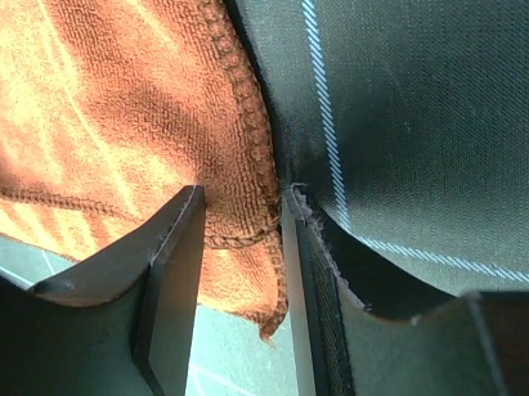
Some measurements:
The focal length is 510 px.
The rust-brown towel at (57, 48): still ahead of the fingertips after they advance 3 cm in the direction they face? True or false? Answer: True.
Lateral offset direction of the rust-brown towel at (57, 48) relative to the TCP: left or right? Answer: Left.
